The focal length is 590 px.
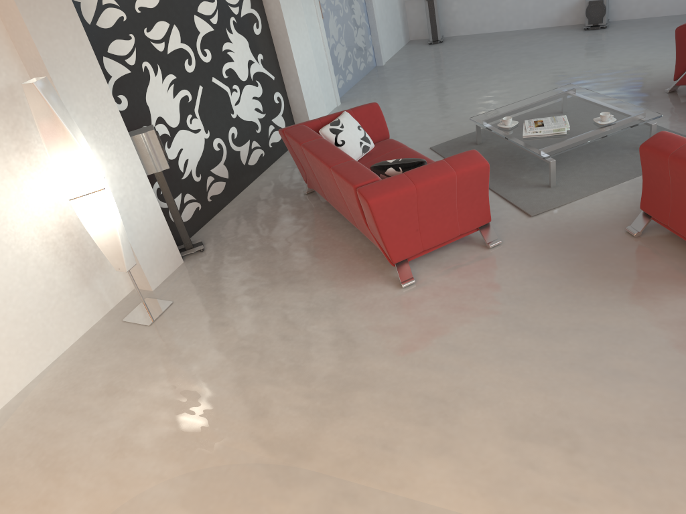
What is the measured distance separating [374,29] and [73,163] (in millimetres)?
5689

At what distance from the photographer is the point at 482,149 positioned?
556cm

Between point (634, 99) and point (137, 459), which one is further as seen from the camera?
point (634, 99)

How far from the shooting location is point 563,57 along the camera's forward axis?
723 centimetres

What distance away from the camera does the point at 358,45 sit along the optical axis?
26.4 feet

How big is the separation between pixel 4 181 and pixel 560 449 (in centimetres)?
359

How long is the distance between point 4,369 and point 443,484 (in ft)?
9.57

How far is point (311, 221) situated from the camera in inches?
201

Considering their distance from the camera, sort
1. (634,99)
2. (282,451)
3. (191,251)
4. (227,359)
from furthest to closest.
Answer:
(634,99), (191,251), (227,359), (282,451)

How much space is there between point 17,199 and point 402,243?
2.54 meters

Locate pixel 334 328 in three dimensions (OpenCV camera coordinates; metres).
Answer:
(-0.05, 0.46, 3.84)

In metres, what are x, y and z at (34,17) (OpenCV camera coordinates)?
(-1.89, -1.47, 3.65)

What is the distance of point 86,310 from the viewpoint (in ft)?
14.4

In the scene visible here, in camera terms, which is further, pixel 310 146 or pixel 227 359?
pixel 310 146

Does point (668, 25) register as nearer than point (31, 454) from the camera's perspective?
No

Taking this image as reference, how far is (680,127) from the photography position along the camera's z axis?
513 centimetres

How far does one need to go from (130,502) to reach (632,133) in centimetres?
482

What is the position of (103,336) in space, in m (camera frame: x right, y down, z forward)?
(-1.74, 0.58, 4.32)

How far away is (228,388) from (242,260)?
1456 millimetres

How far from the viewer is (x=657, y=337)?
3210 millimetres

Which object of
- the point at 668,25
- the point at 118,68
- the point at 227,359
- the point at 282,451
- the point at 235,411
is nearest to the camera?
the point at 282,451

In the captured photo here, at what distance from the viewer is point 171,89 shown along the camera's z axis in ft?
16.3

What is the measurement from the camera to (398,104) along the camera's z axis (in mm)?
7083
